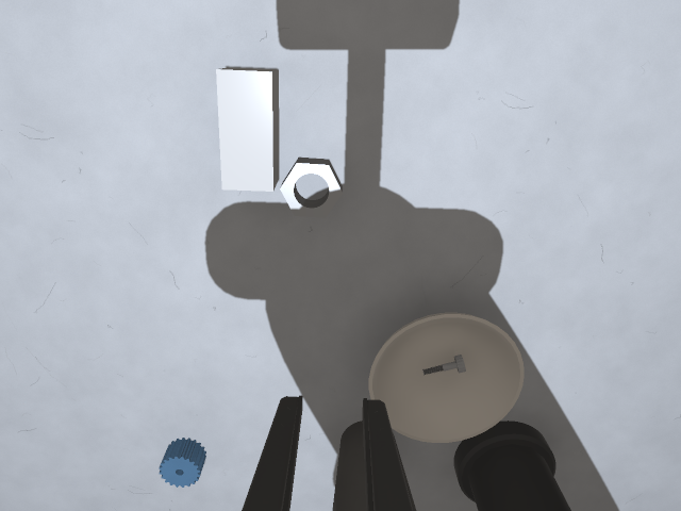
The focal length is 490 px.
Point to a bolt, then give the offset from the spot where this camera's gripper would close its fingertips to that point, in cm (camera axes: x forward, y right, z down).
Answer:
[448, 366], offset (26.4, 9.3, 4.8)

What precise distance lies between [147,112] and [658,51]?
353 mm

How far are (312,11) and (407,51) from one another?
68 mm

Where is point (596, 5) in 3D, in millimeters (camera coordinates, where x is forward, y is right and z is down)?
(323, 168, -164)

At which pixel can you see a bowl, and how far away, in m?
(449, 391), 0.433 m

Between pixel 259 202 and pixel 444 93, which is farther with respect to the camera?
pixel 259 202

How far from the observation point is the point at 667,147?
0.359m

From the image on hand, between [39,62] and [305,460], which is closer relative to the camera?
[39,62]

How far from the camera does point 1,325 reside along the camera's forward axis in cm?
40.8

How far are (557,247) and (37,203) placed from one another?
39.9cm

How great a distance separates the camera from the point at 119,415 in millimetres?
444

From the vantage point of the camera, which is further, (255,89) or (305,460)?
(305,460)

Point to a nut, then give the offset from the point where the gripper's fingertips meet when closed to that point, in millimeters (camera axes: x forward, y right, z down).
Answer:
[308,204], offset (209, -21, -82)

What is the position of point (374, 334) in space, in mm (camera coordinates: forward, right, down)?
(416, 28, 67)

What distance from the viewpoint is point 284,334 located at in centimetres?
41.5

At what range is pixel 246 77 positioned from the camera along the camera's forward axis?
0.988 ft

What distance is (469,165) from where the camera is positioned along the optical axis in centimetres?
36.2

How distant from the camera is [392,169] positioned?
1.191 ft

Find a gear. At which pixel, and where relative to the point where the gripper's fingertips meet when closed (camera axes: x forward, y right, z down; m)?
(182, 462), offset (0.287, -0.137, 0.138)

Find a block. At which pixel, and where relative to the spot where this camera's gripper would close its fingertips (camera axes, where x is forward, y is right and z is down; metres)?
[248, 128], offset (0.164, -0.056, -0.126)

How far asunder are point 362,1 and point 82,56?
0.625ft

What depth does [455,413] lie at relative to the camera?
427 mm
